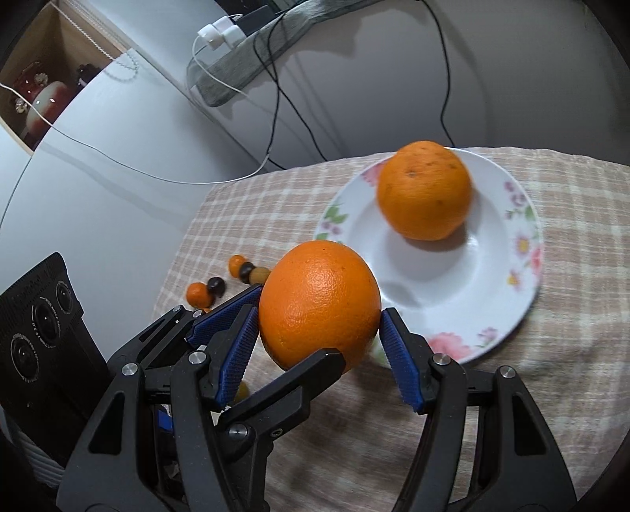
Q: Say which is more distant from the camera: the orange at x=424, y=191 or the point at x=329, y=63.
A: the point at x=329, y=63
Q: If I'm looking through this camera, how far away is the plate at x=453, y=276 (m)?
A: 0.15 meters
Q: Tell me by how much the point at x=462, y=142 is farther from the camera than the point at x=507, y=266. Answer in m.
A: 0.21 meters
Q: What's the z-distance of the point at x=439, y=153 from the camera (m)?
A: 0.14 meters
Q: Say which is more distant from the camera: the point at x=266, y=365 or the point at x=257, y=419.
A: the point at x=266, y=365
